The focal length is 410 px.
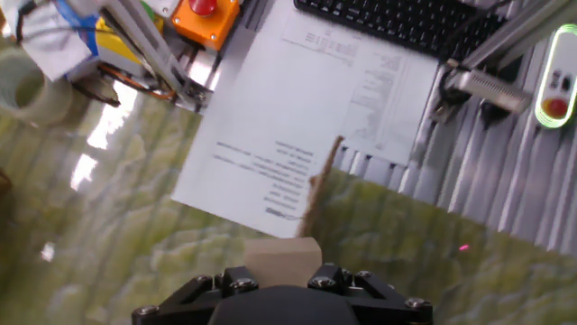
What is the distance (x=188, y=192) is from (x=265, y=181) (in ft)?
0.382

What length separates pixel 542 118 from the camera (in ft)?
2.129

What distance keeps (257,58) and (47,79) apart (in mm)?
302

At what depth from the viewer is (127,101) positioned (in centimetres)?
63.3

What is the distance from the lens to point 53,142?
617 millimetres

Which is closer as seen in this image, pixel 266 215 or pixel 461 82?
pixel 461 82

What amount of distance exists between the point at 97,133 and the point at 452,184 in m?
0.552

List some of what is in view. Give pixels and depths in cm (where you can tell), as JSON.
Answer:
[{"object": "cube", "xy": [283, 258]}, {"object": "orange button box", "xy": [206, 13]}, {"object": "keyboard", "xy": [396, 22], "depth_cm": 65.9}]

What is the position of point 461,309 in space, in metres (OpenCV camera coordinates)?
(0.251, 0.222, 0.605)

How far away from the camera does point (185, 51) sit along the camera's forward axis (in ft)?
2.134

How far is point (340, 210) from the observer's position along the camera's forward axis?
2.040 feet

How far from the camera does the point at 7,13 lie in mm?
547

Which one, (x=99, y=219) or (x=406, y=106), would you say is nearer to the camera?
(x=99, y=219)

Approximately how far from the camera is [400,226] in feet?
2.042

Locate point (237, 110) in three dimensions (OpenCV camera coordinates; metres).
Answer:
(-0.084, -0.076, 0.640)

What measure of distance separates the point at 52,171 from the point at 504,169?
0.694m

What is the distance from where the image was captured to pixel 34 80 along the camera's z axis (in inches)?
24.53
